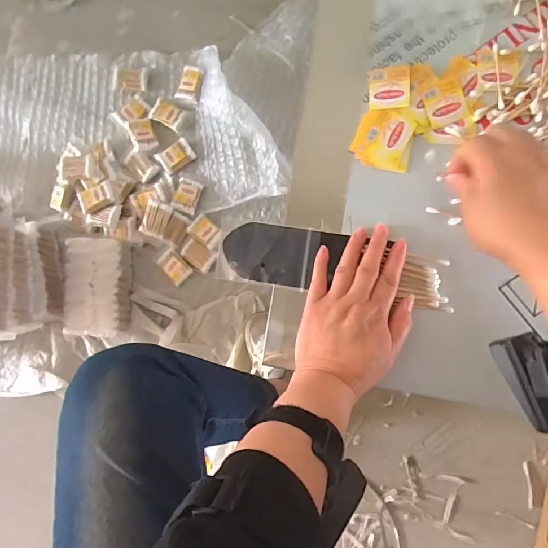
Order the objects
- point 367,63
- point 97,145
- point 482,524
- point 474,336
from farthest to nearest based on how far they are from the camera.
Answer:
point 97,145 > point 482,524 > point 367,63 > point 474,336

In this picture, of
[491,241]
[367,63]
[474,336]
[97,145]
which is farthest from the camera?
[97,145]

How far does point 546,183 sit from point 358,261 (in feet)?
0.538

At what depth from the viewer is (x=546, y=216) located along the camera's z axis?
297 millimetres

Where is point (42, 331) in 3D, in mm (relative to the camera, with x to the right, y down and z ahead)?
(-514, 128, 915)

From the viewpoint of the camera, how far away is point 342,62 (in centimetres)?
42.9

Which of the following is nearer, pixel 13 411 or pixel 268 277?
pixel 268 277

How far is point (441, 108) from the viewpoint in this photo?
0.405 metres

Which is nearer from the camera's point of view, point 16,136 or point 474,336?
point 474,336

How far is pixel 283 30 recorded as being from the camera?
0.902 metres

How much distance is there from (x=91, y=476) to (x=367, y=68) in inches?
19.10

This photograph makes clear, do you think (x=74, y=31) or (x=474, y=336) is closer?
(x=474, y=336)

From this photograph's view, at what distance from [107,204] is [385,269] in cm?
69.4

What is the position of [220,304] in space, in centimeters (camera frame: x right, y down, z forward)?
(-11.4, 6.5, 87.0)

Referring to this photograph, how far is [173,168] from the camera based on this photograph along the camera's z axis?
0.895 m

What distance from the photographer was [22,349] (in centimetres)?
93.3

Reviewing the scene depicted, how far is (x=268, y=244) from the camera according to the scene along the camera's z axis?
0.427 metres

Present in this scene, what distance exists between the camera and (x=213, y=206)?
2.949 ft

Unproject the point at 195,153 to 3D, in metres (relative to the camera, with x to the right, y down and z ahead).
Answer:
(-0.172, -0.266, 0.900)

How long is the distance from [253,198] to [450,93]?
1.745 feet

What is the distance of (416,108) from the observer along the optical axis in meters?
0.405

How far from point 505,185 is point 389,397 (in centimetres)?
60.8

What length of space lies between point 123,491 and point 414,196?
0.397 meters
